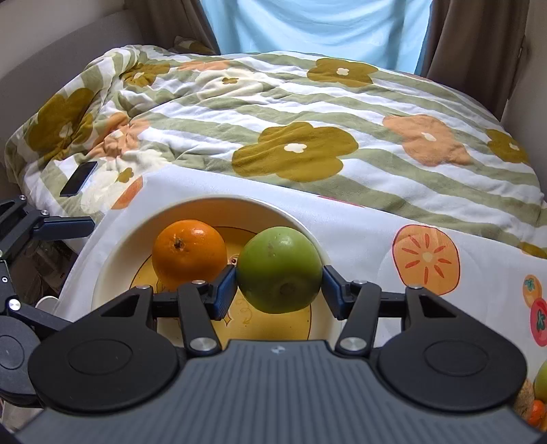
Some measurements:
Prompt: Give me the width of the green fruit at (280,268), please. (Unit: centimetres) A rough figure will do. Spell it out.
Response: four centimetres

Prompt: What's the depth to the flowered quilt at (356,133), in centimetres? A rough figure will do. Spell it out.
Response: sixty-three centimetres

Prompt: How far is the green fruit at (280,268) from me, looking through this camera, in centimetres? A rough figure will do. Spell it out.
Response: twelve centimetres

